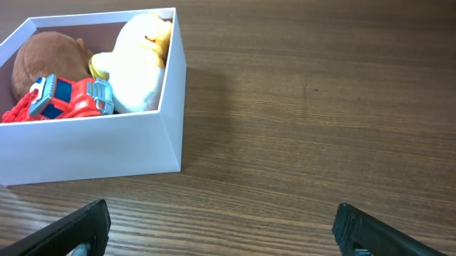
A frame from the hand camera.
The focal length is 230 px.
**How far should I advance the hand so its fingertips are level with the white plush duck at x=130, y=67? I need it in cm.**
About 17.9 cm.

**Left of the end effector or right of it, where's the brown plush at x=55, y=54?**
Left.

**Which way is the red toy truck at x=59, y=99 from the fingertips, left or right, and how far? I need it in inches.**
6.1 in to the left.

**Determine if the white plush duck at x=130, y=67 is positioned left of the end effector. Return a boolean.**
True

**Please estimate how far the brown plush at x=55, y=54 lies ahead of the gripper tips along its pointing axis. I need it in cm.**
About 19.5 cm.

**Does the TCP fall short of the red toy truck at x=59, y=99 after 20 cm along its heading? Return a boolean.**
False

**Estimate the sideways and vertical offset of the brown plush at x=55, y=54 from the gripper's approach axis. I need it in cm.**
19.2 cm to the left / 3.9 cm up.

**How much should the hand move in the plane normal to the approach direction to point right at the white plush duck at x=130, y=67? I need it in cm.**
10.3 cm to the left / 2.7 cm up.

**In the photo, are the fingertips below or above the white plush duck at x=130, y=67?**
Below.

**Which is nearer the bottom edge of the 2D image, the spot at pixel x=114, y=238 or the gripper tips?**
The spot at pixel x=114, y=238.

